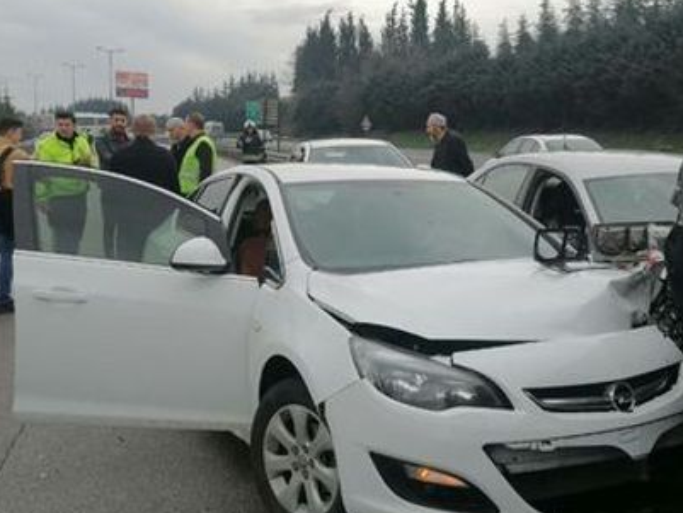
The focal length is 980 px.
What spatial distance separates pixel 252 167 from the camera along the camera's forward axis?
5.66 meters

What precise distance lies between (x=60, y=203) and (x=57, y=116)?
5.85 metres

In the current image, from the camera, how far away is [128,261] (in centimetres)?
485

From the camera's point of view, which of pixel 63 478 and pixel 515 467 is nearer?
pixel 515 467

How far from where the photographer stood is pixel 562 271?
441 centimetres

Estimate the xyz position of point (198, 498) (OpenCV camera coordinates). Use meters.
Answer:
(-0.67, 1.14, 4.69)

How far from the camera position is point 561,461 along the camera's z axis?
10.9 ft

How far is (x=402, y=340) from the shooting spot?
3.64m

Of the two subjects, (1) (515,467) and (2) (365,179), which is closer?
(1) (515,467)

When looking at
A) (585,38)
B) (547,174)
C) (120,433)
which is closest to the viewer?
(120,433)

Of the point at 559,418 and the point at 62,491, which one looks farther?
the point at 62,491

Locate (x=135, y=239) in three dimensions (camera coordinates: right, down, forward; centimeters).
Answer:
(-101, -8, 493)

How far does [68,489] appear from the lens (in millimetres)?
4869

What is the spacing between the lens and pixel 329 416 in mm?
3687

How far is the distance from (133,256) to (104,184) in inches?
17.0

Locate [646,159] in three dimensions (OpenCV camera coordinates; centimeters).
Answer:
(227, -72, 719)

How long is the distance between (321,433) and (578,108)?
62.9 metres

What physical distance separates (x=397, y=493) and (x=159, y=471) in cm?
198

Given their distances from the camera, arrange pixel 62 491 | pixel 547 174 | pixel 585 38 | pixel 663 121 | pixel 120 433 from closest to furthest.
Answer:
1. pixel 62 491
2. pixel 120 433
3. pixel 547 174
4. pixel 663 121
5. pixel 585 38

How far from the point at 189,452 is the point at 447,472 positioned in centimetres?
233

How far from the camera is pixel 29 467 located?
5219 mm

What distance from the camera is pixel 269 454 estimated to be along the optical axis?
166 inches

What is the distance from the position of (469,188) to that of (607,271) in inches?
48.6
